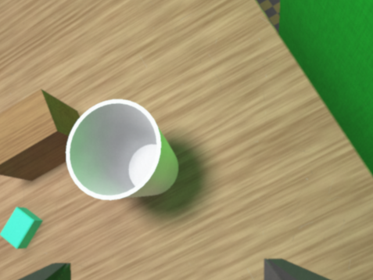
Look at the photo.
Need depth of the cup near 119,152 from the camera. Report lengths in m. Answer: approx. 0.376m
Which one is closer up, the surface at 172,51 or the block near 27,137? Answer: the block near 27,137
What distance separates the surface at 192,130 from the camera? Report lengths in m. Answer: approx. 0.395m
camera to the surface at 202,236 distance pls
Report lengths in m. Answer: approx. 0.366m
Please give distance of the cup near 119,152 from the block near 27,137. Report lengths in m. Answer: approx. 0.094m
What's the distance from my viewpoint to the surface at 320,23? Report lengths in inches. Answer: approx. 33.9in
